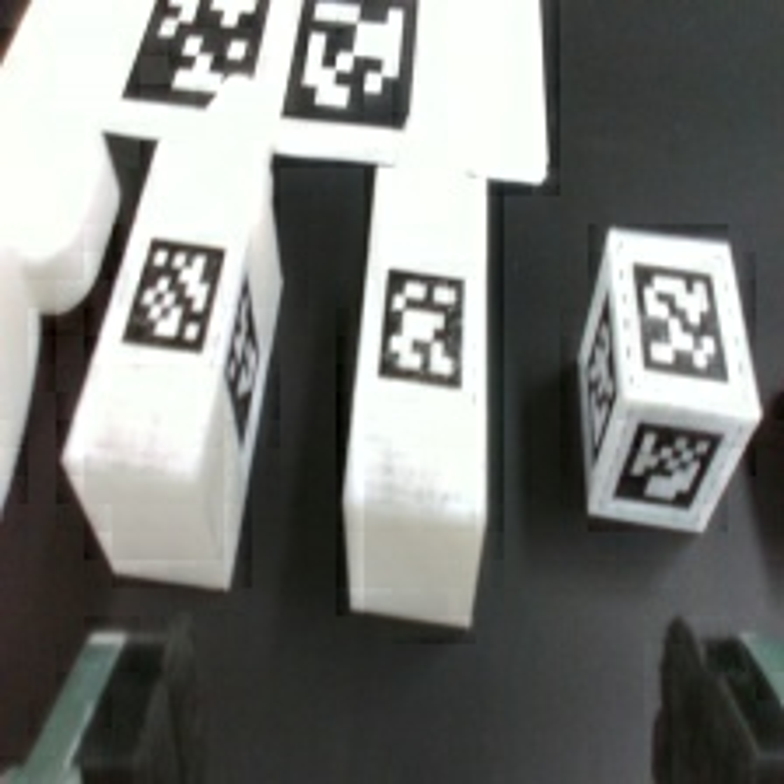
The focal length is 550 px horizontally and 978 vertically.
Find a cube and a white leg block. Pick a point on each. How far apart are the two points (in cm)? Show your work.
Cube: at (666, 390), depth ≈ 12.8 cm
White leg block: at (414, 495), depth ≈ 11.7 cm
Difference across the image ≈ 6.0 cm
Depth difference = 12.8 - 11.7 = 1.1 cm
Distance = √(difference across the image² + depth difference²) = √(6.0² + 1.1²) = 6.1 cm
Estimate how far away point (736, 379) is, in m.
0.129
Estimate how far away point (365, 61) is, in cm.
22.0
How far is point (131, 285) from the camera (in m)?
0.138
